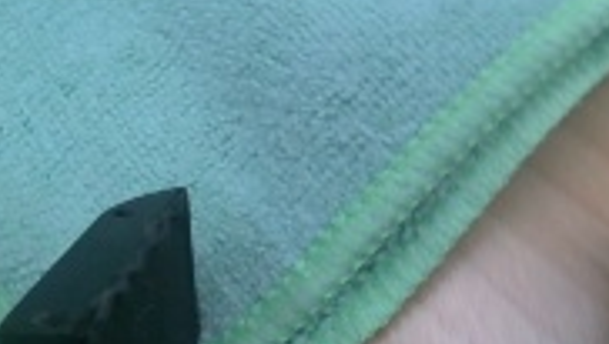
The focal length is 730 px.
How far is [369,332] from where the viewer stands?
0.338 ft

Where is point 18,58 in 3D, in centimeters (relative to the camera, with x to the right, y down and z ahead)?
(-4.3, -1.7, 11.6)

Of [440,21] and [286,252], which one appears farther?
[440,21]

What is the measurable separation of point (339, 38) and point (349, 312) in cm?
4.6

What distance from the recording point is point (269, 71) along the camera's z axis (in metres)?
0.111

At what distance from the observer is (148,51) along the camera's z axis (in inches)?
4.48

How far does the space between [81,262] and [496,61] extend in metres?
0.073

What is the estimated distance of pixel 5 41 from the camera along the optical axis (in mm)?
118

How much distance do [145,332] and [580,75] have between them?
8.2 centimetres

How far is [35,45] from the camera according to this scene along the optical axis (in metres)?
0.117

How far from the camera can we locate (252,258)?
97mm

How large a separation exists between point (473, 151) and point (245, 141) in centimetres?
3.6

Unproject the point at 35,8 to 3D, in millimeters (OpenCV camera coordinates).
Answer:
(-43, -26, 122)

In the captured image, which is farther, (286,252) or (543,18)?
(543,18)

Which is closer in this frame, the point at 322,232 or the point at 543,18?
the point at 322,232

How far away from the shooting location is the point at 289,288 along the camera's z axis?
0.099m

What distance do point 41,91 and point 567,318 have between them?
0.084 metres

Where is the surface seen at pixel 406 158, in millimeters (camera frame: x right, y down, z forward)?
(15, -2, 103)

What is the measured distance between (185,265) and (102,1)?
55mm

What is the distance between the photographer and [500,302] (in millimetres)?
104

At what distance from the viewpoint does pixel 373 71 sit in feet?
0.386
